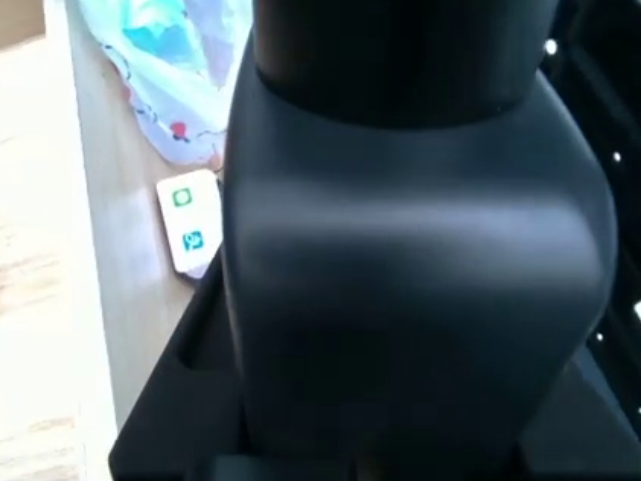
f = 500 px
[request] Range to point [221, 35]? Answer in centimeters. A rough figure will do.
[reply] roughly 66 cm
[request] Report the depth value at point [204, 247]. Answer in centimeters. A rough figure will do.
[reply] roughly 43 cm
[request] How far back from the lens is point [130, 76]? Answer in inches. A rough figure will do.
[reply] roughly 18 in
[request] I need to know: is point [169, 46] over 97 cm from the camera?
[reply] no
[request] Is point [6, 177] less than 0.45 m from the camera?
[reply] yes
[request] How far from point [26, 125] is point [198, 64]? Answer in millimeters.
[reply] roughly 315 mm
